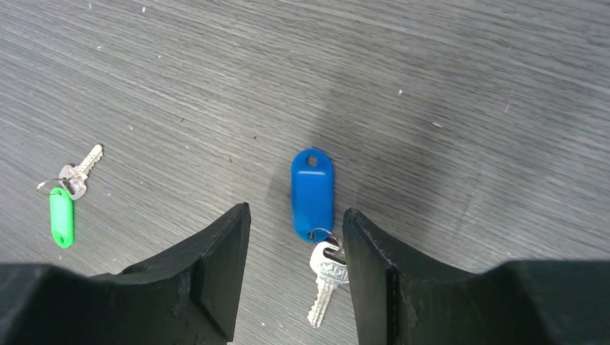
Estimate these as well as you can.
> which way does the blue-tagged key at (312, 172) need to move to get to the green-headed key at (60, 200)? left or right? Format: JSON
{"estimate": "left"}
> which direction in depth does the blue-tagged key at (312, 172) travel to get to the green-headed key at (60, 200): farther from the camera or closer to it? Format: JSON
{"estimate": "farther"}
